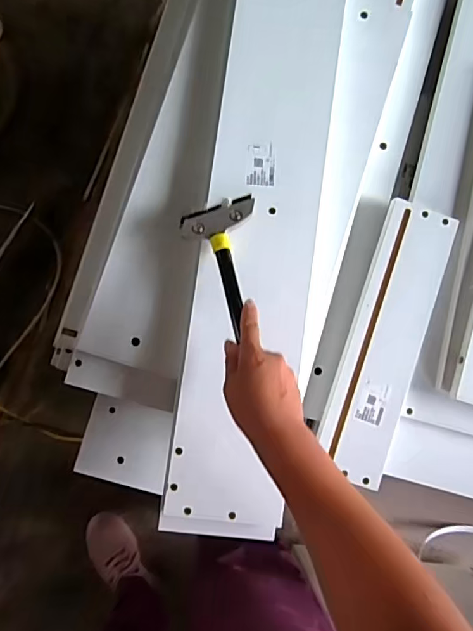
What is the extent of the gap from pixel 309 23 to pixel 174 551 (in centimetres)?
123.9

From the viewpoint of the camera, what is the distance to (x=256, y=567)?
2.428 ft

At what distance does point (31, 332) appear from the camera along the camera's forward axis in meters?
1.167

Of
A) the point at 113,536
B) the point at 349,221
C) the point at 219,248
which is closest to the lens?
the point at 219,248

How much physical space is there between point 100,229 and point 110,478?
37.4cm

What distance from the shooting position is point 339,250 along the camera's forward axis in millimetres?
666

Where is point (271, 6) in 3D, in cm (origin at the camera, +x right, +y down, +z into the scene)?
(4.8, -41.6, 62.9)

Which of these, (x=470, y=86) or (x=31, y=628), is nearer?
(x=470, y=86)

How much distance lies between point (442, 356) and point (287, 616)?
15.39 inches

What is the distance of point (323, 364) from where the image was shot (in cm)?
68.6

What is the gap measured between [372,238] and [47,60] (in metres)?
0.954

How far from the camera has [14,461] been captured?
1145 millimetres

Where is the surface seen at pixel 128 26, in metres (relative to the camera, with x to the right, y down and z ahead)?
(-0.281, -0.750, 1.217)

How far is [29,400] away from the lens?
115.4 cm

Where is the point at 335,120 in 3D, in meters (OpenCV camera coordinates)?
(0.134, -0.263, 0.636)

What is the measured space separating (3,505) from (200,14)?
43.50 inches

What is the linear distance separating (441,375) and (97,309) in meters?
0.481

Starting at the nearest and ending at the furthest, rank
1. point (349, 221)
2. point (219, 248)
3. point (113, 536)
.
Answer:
point (219, 248), point (349, 221), point (113, 536)

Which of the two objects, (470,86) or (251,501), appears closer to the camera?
(251,501)

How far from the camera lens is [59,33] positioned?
1.169m

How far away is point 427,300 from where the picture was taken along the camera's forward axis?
2.227 feet

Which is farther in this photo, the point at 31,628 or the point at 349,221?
the point at 31,628

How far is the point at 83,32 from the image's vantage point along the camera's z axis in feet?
3.891
